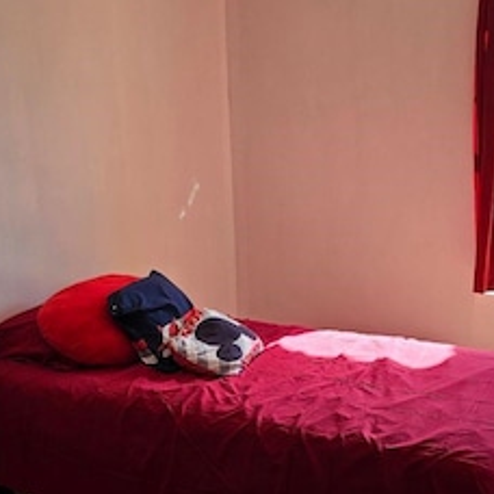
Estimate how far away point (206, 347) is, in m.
3.141
